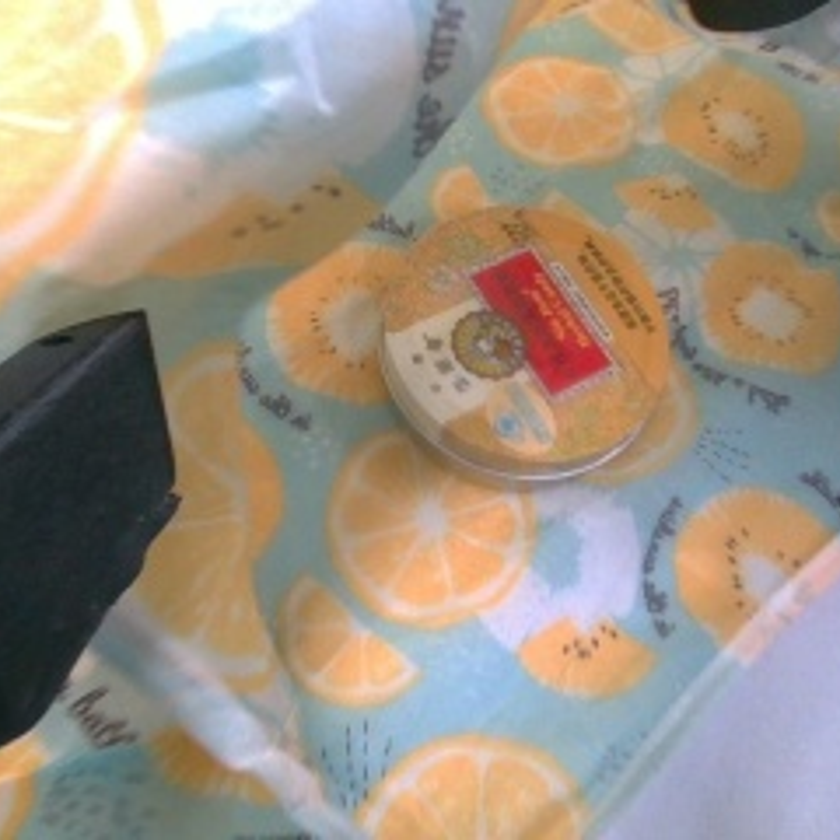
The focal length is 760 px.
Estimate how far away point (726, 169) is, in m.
0.239
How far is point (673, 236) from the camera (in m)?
0.226
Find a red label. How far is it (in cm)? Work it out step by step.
Location: (523, 295)
Edges: (501, 260), (581, 380)
Span in pixels = sqrt((581 - 501)**2 + (380 - 260)**2) = 144 px
Real span ~ 3.7 cm
Depth = focal length * real span / span in pixels = 760 * 3.7 / 144 = 19.5 cm
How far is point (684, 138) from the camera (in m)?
0.243
